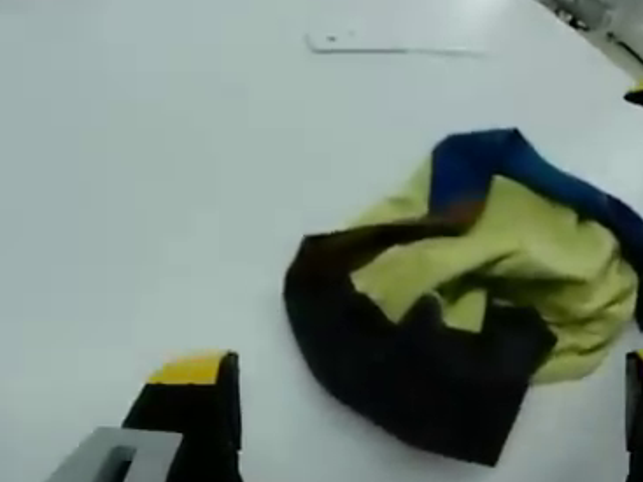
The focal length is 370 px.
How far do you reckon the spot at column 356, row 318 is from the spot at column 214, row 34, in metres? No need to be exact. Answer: 0.39 m
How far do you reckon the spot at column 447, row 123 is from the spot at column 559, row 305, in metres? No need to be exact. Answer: 0.23 m
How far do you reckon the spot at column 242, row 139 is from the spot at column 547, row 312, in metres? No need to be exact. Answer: 0.28 m
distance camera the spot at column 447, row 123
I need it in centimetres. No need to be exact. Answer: 36 cm
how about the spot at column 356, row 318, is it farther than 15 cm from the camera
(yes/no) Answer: yes
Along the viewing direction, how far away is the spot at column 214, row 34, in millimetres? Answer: 409 mm
